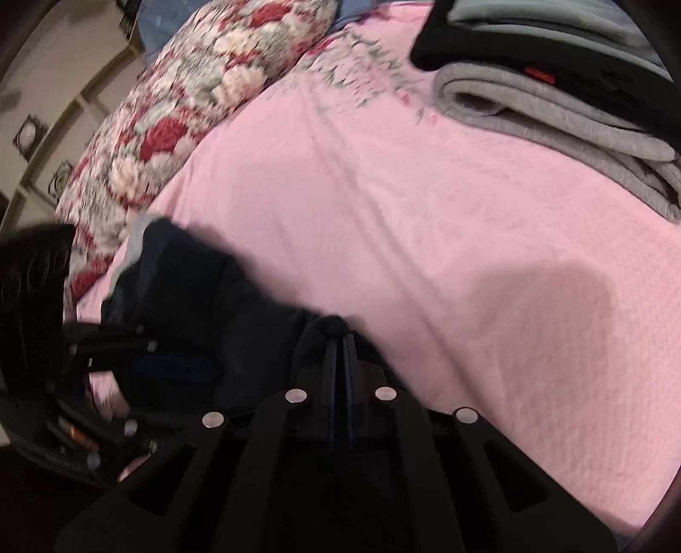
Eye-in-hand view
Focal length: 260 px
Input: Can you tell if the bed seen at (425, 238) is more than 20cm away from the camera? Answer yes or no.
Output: No.
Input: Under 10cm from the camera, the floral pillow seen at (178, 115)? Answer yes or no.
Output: No.
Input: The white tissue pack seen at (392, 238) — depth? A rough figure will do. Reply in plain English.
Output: The camera can't see the white tissue pack from here.
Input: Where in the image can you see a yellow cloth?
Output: There isn't a yellow cloth in this view.
